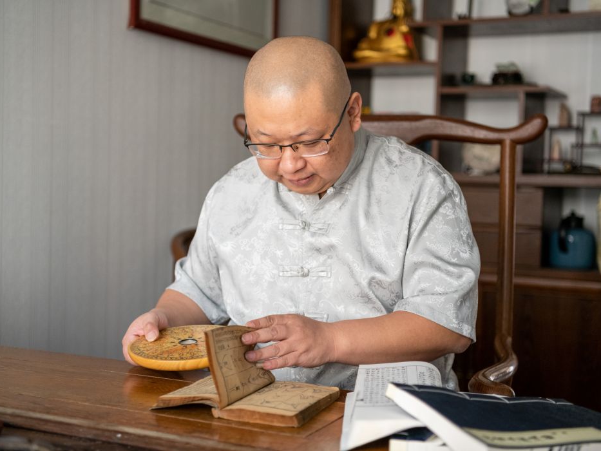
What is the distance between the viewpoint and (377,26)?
343 centimetres

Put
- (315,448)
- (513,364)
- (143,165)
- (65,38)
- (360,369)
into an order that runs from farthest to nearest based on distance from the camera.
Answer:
(143,165), (65,38), (513,364), (360,369), (315,448)

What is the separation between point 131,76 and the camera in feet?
7.68

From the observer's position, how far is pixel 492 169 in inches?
123

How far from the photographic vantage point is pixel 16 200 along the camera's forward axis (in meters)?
1.91

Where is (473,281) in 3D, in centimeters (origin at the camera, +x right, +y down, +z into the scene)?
(35, 11, 138)

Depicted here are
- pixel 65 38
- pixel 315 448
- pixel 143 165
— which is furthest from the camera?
pixel 143 165

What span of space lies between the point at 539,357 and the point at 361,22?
1.94 metres

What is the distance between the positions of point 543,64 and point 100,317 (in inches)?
94.2

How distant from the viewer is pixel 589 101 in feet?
10.6

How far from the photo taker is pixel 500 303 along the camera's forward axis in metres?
1.69

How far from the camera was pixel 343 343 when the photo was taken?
123cm

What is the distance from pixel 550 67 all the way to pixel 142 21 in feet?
6.60

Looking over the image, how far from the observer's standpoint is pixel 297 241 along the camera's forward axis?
150 centimetres

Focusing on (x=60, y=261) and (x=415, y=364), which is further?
(x=60, y=261)

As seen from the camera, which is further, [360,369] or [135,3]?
[135,3]

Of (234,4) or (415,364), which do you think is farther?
(234,4)

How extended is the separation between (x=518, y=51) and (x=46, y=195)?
2.41 metres

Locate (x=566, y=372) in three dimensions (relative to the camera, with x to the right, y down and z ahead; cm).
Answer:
(106, 59, 275)

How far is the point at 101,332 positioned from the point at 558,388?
180 cm

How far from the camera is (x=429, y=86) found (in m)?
3.59

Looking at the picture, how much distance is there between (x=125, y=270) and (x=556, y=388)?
5.78ft

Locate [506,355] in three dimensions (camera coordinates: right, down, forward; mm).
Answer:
(449, 284, 1497)
